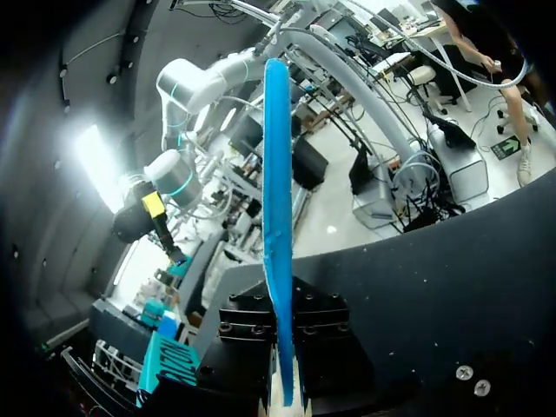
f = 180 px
**Question:** I'd like the distance from the camera to the spot at (331,204). Roughly is fine.
**Answer:** ~1.8 meters

**Question:** Between the spot at (333,172) and the insole at (278,218), which is nearer the lens?
**Answer:** the insole at (278,218)

**Question:** Can you tell how far the spot at (220,258) is from the camera? Roughly is fine.
**Answer:** ~1.3 meters

**Question:** Pick the nearer of the spot at (249,182) and the spot at (269,232).
**Answer:** the spot at (269,232)

**Question:** Is the spot at (241,308) nearer than 0.14 meters to the camera or not? (yes/no)
**Answer:** yes

**Question:** Guess how far the spot at (228,165) is from the lens. Roughly is fine.
**Answer:** ~2.0 meters

